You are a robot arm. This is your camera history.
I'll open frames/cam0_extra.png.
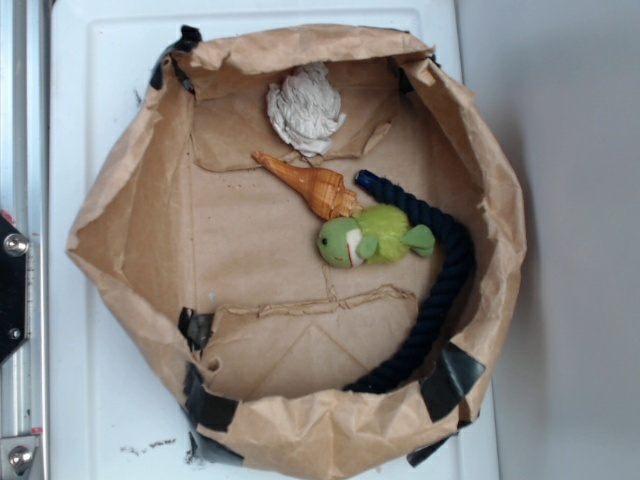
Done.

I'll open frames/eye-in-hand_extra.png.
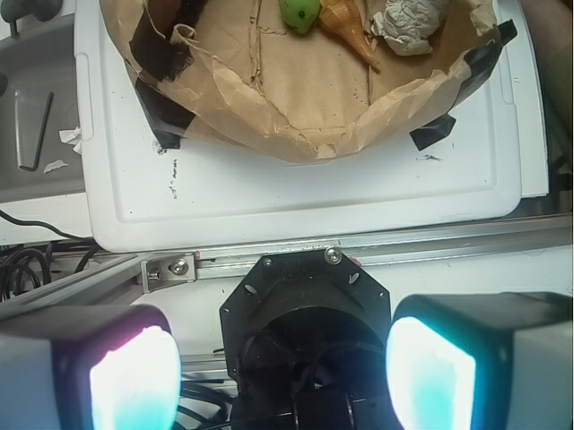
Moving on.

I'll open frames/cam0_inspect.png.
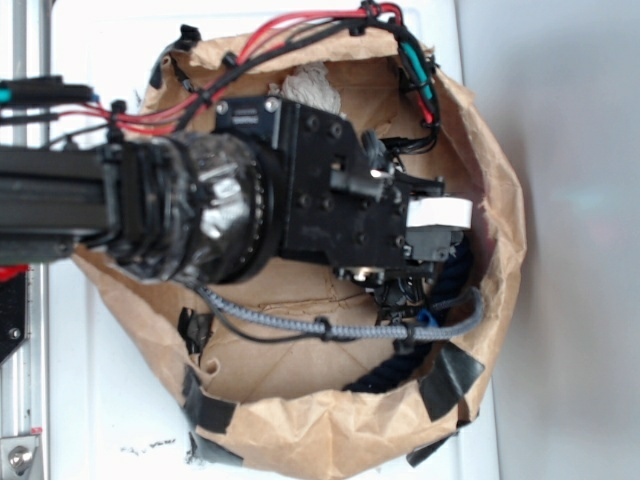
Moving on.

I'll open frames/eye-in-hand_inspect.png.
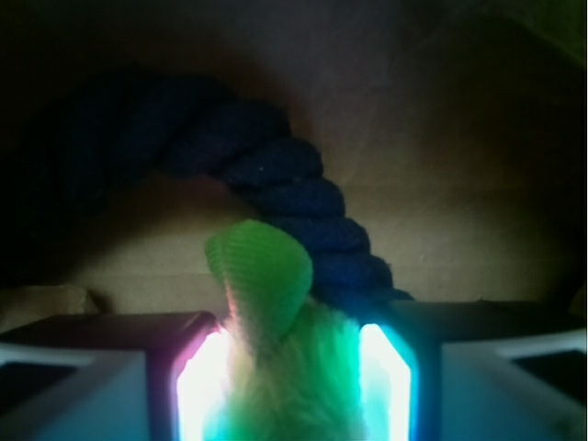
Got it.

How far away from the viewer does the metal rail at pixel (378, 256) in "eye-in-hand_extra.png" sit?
It's about 0.288 m away.
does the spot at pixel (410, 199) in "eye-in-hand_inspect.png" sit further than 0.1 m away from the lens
No
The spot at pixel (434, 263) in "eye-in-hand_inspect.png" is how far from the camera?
Its depth is about 0.089 m.
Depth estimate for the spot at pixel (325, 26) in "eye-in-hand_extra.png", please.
It's about 0.262 m away.
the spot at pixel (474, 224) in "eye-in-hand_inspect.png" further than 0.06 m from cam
Yes
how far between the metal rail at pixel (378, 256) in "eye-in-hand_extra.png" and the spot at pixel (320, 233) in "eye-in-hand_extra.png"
My estimate is 0.062 m.
